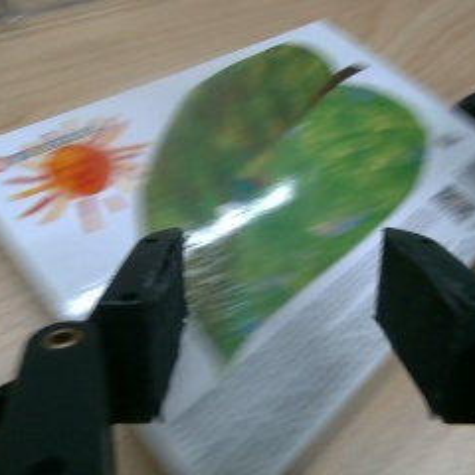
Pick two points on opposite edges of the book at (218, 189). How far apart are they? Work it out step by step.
Real size ≈ 13.6 cm
Endpoints: (120, 95), (388, 350)
Size in the image = √((388 - 120)² + (350 - 95)²) = 370 px
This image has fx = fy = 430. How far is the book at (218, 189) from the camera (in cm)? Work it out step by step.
Depth = focal length × real size / size in the image = 430 × 13.6 / 370 = 15.8 cm
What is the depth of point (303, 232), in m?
0.139
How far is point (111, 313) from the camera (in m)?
0.072
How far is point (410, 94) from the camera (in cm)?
19.0
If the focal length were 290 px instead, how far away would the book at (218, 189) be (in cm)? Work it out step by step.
Depth = focal length × real size / size in the image = 290 × 13.6 / 370 = 10.7 cm
